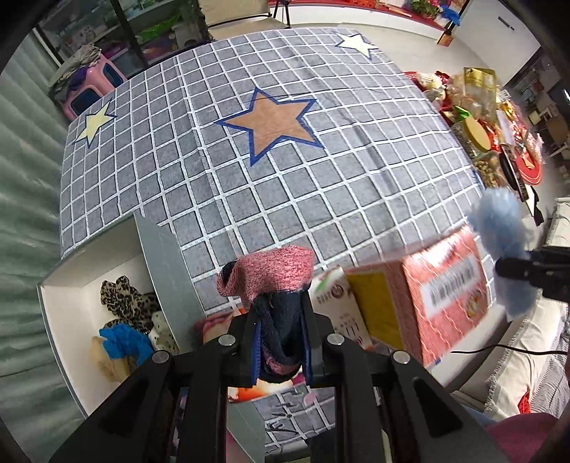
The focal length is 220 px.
1. What's the distance from my viewpoint to point (204,307)?
roughly 24.1cm
2. Please report the distance between the lens and point (332,402).
roughly 22.1cm
3. What's the 3D distance point (204,307) to point (332,402)?
roughly 20.4cm
4. Estimate how far from the lens point (385,373) is.
roughly 6.2cm
5. If I'm looking through this camera, how far away is point (238,274)?
roughly 10.4cm
6. i need the depth for point (424,102)
roughly 31.1cm
7. Which is closer to the camera if you compare point (159,262) and point (389,321)?
point (389,321)
8. Not the pixel distance, the real one: how far is point (389,321) from point (238,274)?
roughly 11.2cm
